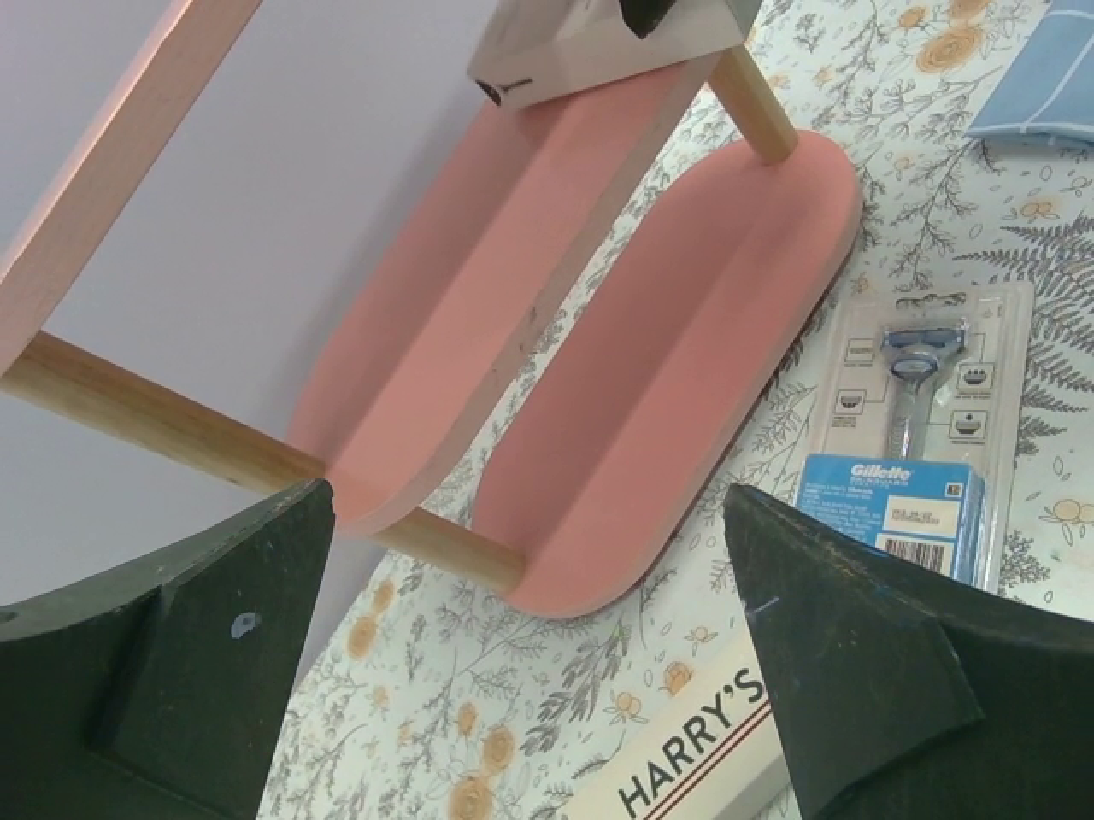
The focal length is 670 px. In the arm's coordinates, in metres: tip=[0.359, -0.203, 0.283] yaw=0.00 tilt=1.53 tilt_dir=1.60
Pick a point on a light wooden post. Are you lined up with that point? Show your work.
Light wooden post: at (739, 84)
Where the gripper would land, going straight down: (886, 713)
Error right in the picture ≈ 0.048 m, ignoring height (the point only appears left of the landing spot because of the viewpoint)
Error up in the picture ≈ 0.354 m
Picture right, in the arm's axes = (cos(yaw), sin(yaw)) = (cos(0.00), sin(0.00)) = (1.000, 0.000)
Picture up, in the arm's axes = (-sin(yaw), cos(yaw)) = (0.000, 1.000)
Move = error right × picture right + error up × picture up = 0.048 × (1.000, 0.000) + 0.354 × (0.000, 1.000) = (0.048, 0.354) m
New position = tip + move = (0.359, -0.203) + (0.048, 0.354) = (0.407, 0.151) m
Length of the move = √(0.048² + 0.354²) = 0.357 m
Lined up (within 0.02 m)? 0.357 ≥ 0.02, so no
